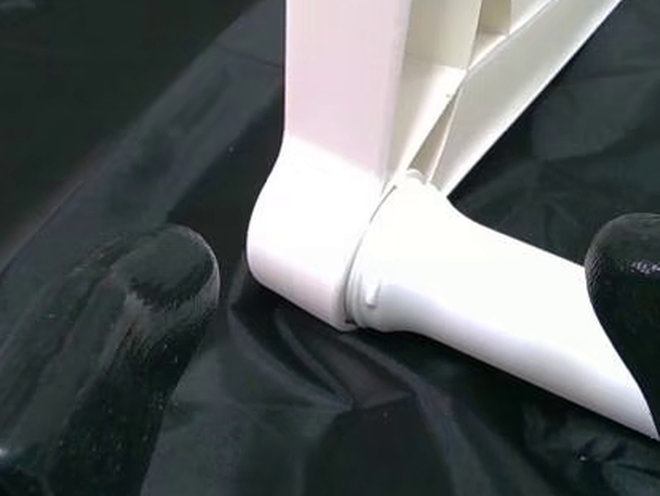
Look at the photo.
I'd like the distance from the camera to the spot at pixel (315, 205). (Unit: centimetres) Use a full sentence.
The camera sees the spot at pixel (315, 205) at a depth of 17.4 cm.
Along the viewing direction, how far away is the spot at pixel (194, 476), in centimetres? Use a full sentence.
Relative to the camera, the spot at pixel (194, 476) sits at a depth of 14.5 cm.
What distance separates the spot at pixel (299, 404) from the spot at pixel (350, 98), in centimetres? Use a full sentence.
The spot at pixel (299, 404) and the spot at pixel (350, 98) are 7.6 cm apart.
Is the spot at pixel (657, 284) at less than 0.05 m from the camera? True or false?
False.
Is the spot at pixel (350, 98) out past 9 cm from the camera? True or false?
True.
